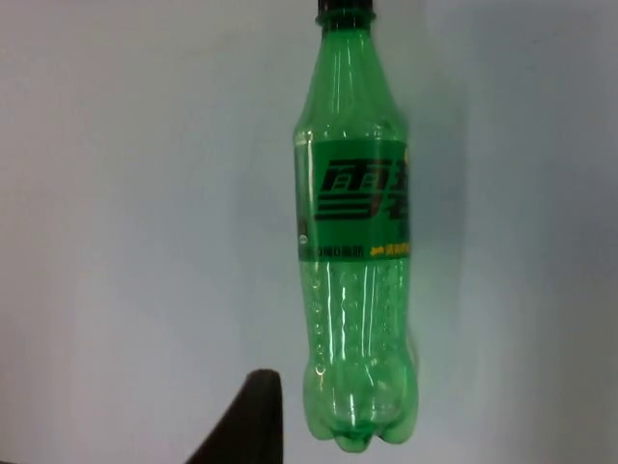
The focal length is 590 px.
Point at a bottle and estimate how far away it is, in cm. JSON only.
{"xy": [351, 134], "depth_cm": 28.7}
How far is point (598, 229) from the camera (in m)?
0.31
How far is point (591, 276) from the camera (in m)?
0.32
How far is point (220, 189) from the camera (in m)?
0.37
